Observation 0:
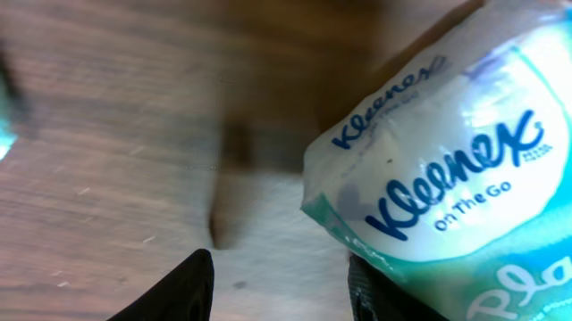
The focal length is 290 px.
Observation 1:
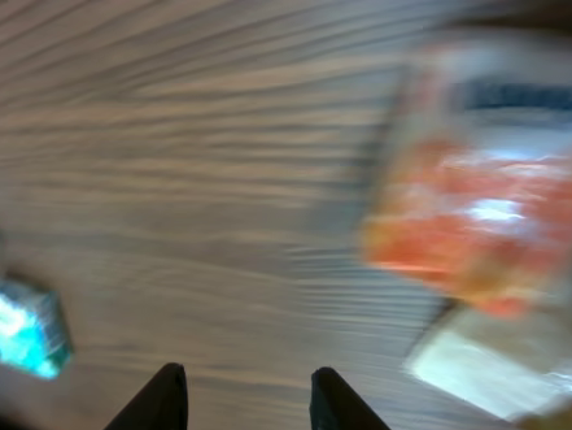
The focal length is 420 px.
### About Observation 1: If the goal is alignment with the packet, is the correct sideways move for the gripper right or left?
right

